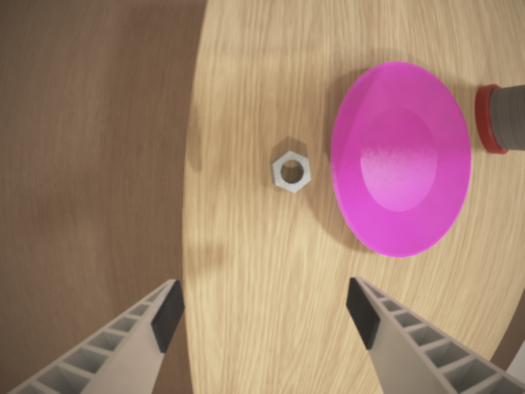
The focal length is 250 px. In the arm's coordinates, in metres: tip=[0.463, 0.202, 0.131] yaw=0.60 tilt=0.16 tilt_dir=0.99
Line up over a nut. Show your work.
Nut: pixel (301, 174)
Going straight down, the gripper lands at: (248, 239)
Error right in the picture ≈ 0.039 m
Error up in the picture ≈ 0.050 m
Picture right, in the arm's axes = (cos(yaw), sin(yaw)) = (cos(0.60), sin(0.60)) = (0.825, 0.565)
Picture up, in the arm's axes = (-sin(yaw), cos(yaw)) = (-0.565, 0.825)
Move = error right × picture right + error up × picture up = 0.039 × (0.825, 0.565) + 0.050 × (-0.565, 0.825) = (0.004, 0.063) m
Goal = tip + move = (0.463, 0.202) + (0.004, 0.063) = (0.467, 0.265) m
Distance to move = √(0.004² + 0.063²) = 0.063 m
Lined up before the move (within 0.02 m)? 0.063 ≥ 0.02, so no
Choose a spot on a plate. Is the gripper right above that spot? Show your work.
Plate: pixel (400, 159)
Going straight down, the gripper lands at: (248, 239)
Error right in the picture ≈ 0.134 m
Error up in the picture ≈ 0.061 m
Picture right, in the arm's axes = (cos(yaw), sin(yaw)) = (cos(0.60), sin(0.60)) = (0.825, 0.565)
Picture up, in the arm's axes = (-sin(yaw), cos(yaw)) = (-0.565, 0.825)
Move = error right × picture right + error up × picture up = 0.134 × (0.825, 0.565) + 0.061 × (-0.565, 0.825) = (0.076, 0.126) m
Goal = tip + move = (0.463, 0.202) + (0.076, 0.126) = (0.539, 0.328) m
Distance to move = √(0.076² + 0.126²) = 0.147 m
Lined up (within 0.02 m)? 0.147 ≥ 0.02, so no
